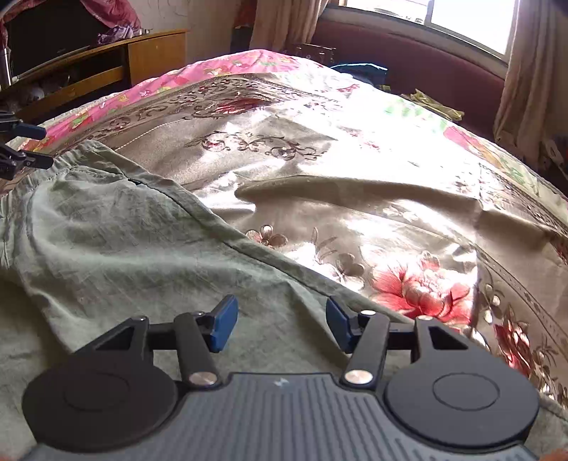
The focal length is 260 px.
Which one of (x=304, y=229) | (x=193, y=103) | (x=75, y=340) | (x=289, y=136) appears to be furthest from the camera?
(x=193, y=103)

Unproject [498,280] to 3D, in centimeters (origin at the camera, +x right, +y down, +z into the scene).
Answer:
(25.6, 5.0, 22.9)

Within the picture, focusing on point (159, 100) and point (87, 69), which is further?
point (87, 69)

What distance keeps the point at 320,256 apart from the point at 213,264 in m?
0.097

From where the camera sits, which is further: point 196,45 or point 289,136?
point 196,45

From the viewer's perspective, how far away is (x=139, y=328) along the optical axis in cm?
7.5

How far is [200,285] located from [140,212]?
0.347 ft

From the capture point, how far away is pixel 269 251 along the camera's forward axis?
23.2cm

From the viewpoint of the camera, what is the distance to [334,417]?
0.142ft

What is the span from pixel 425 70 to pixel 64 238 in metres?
1.969

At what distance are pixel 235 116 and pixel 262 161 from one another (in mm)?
154

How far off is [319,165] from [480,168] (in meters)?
0.381

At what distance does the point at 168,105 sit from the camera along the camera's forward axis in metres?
0.470

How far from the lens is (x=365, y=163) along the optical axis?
0.361 meters

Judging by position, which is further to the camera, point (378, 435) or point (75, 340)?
point (75, 340)

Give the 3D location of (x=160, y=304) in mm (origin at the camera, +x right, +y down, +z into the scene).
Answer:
(-95, 53, 189)

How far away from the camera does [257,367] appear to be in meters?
0.163

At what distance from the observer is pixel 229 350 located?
0.556 ft

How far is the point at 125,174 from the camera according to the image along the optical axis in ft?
0.929

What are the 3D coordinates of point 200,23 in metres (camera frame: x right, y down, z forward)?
(-0.619, -1.654, 1.465)

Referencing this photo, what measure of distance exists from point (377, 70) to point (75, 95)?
61.97 inches

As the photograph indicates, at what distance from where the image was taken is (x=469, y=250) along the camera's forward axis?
25.6 centimetres

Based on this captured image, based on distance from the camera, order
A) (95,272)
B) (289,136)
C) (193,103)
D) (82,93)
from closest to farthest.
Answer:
1. (95,272)
2. (289,136)
3. (193,103)
4. (82,93)
